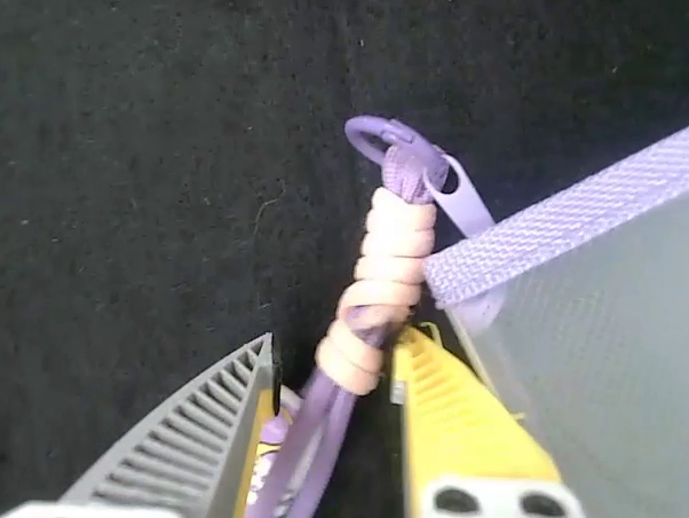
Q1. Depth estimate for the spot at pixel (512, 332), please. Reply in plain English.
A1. It's about 4.8 in away.

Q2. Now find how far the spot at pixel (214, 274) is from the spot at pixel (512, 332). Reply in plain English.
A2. roughly 3.0 in

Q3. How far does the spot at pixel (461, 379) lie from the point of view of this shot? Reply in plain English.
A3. The camera is 4.2 in from the spot at pixel (461, 379).

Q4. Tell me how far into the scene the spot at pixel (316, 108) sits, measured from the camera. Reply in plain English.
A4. 5.3 in, roughly.

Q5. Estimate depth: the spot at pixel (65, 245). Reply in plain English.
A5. Approximately 5.7 in.

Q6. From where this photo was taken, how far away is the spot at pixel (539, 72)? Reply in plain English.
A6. Estimated at 5.0 in.

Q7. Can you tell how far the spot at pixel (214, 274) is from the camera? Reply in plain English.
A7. Roughly 5.5 in from the viewpoint.

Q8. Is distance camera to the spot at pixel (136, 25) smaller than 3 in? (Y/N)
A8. N

